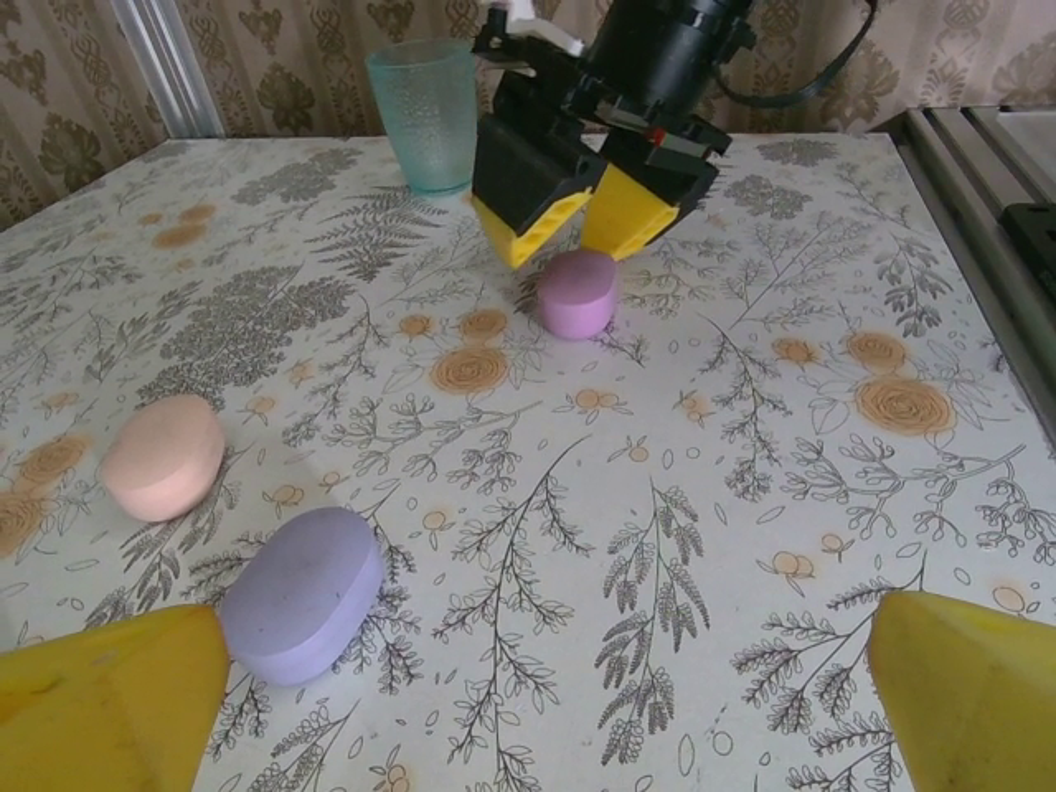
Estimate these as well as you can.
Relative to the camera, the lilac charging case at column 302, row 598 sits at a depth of 20.3 centimetres.
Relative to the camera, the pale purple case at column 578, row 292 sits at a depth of 33.2 centimetres.
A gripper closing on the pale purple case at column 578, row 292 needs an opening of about 4.0 centimetres.
